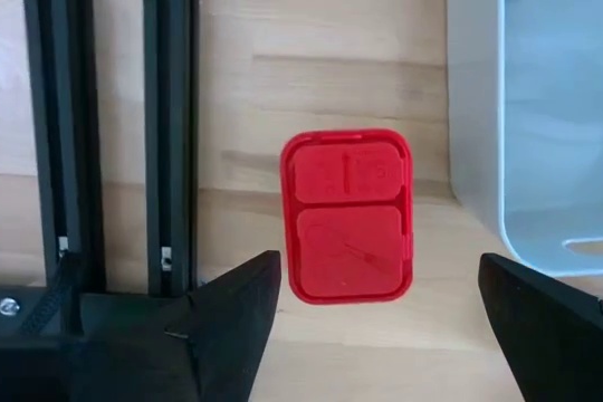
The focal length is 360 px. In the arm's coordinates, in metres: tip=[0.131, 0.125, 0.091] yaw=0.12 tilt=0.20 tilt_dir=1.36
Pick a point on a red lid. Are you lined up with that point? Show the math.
Red lid: at (345, 168)
Going straight down, the gripper lands at: (367, 244)
Offset right in the picture ≈ -0.008 m
Offset up in the picture ≈ 0.028 m
Picture right, in the arm's axes = (cos(yaw), sin(yaw)) = (cos(0.12), sin(0.12)) = (0.993, 0.120)
Picture up, in the arm's axes = (-sin(yaw), cos(yaw)) = (-0.120, 0.993)
Move = offset right * picture right + offset up * picture up = -0.008 * (0.993, 0.120) + 0.028 * (-0.120, 0.993) = (-0.011, 0.027) m
New position = tip + move = (0.131, 0.125) + (-0.011, 0.027) = (0.120, 0.152) m
Length of the move = sqrt((-0.011)^2 + 0.027^2) = 0.029 m
Lined up (within 0.02 m)? 0.029 >= 0.02, so no
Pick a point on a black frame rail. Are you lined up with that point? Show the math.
Black frame rail: at (179, 63)
Going straight down, the gripper lands at: (367, 244)
Offset right in the picture ≈ -0.087 m
Offset up in the picture ≈ 0.078 m
Picture right, in the arm's axes = (cos(yaw), sin(yaw)) = (cos(0.12), sin(0.12)) = (0.993, 0.120)
Picture up, in the arm's axes = (-sin(yaw), cos(yaw)) = (-0.120, 0.993)
Move = offset right * picture right + offset up * picture up = -0.087 * (0.993, 0.120) + 0.078 * (-0.120, 0.993) = (-0.096, 0.067) m
New position = tip + move = (0.131, 0.125) + (-0.096, 0.067) = (0.035, 0.192) m
Length of the move = sqrt((-0.096)^2 + 0.067^2) = 0.117 m
Lined up (within 0.02 m)? 0.117 >= 0.02, so no
